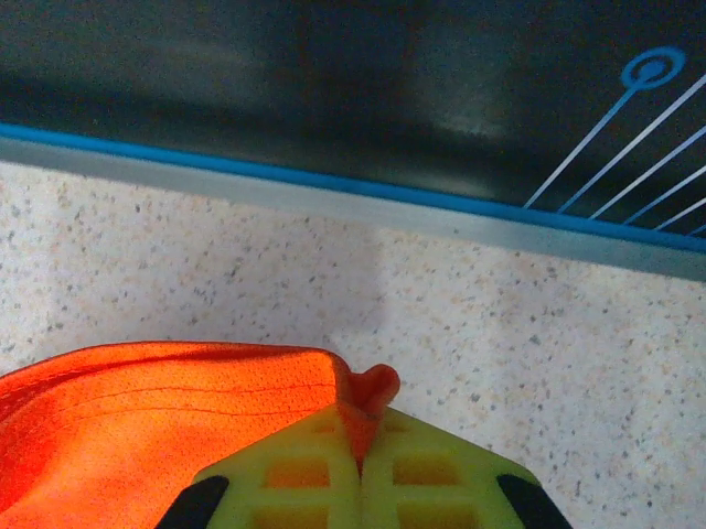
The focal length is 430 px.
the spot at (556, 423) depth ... 7.4 inches
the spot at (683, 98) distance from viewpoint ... 6.1 inches
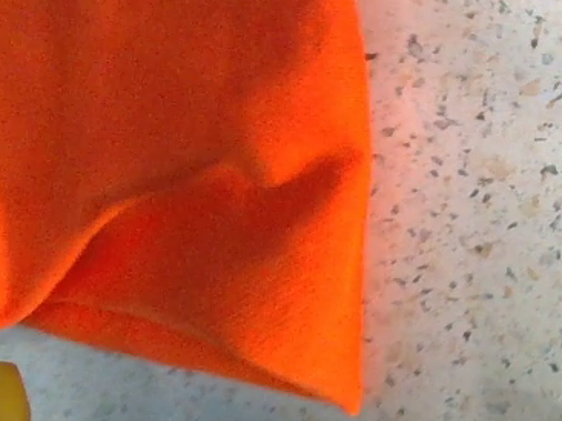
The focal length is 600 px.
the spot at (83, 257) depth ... 7.5 inches
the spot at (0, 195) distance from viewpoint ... 7.7 inches
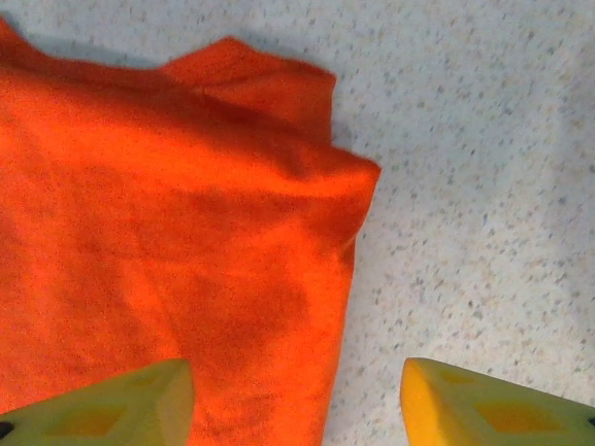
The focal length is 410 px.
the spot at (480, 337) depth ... 8.5 inches
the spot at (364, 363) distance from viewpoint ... 8.4 inches
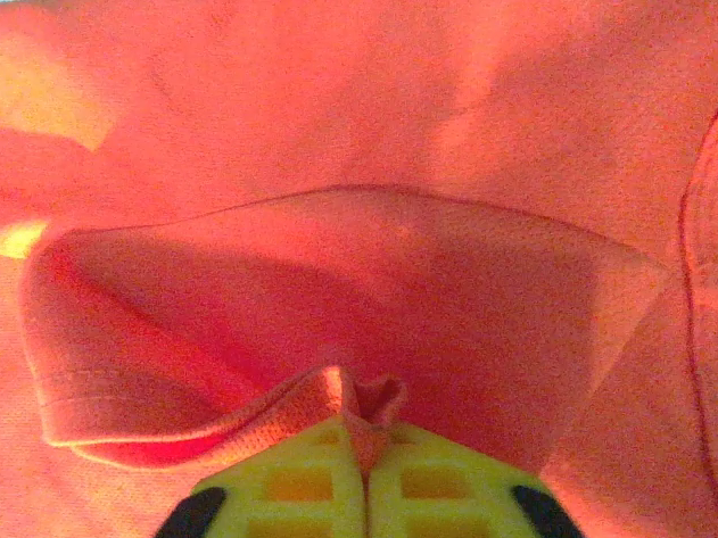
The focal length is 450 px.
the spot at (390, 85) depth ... 5.0 inches
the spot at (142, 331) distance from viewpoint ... 5.1 inches
